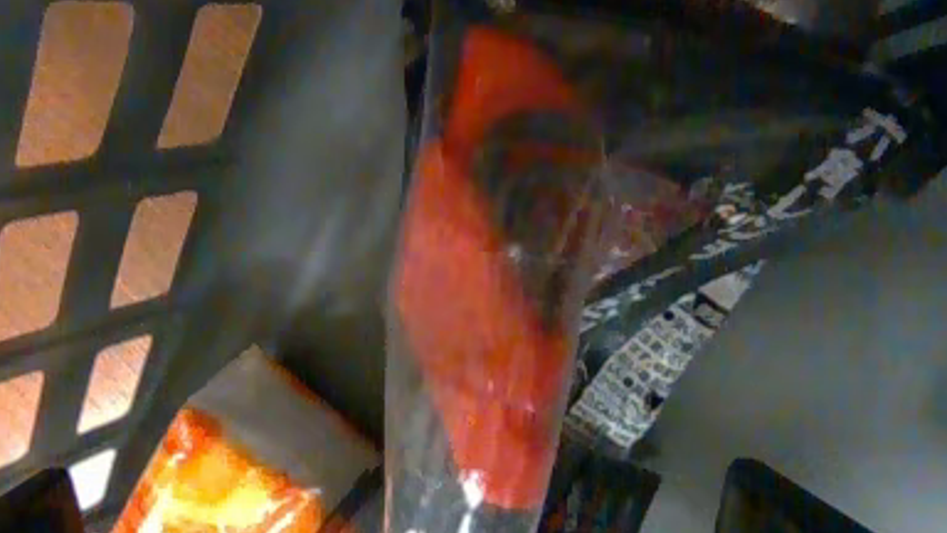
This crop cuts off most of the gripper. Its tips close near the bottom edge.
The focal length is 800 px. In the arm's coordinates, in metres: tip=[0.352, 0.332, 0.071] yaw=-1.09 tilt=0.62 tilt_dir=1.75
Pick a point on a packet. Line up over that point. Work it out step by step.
Packet: pixel (260, 460)
Where the gripper would land: (433, 476)
Offset right in the image ≈ -0.045 m
Offset up in the image ≈ -0.022 m
Image right, in the arm's axes = (cos(yaw), sin(yaw)) = (cos(-1.09), sin(-1.09)) = (0.462, -0.887)
Image up, in the arm's axes = (-sin(yaw), cos(yaw)) = (0.887, 0.462)
Move = offset right × image right + offset up × image up = -0.045 × (0.462, -0.887) + (-0.022) × (0.887, 0.462) = (-0.040, 0.030) m
New position = tip + move = (0.352, 0.332) + (-0.040, 0.030) = (0.312, 0.362) m
Distance to move = √((-0.040)² + 0.030²) = 0.050 m
Lined up before the move (within 0.02 m)? 0.050 ≥ 0.02, so no
